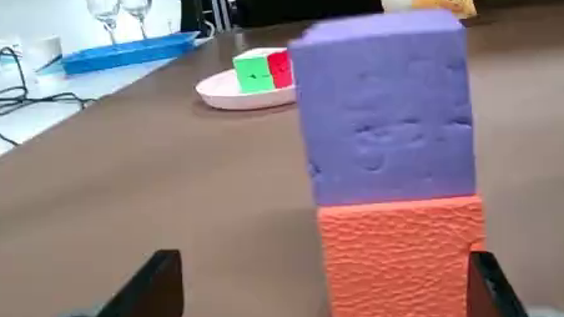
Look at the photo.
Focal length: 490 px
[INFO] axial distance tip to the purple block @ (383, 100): 1.6 centimeters
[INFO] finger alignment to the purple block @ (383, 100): Right 1.8 centimeters, up 4.9 centimeters
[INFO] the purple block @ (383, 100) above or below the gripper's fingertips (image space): Above
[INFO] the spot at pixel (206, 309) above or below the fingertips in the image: Below
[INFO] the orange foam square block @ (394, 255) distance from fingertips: 3.3 centimeters
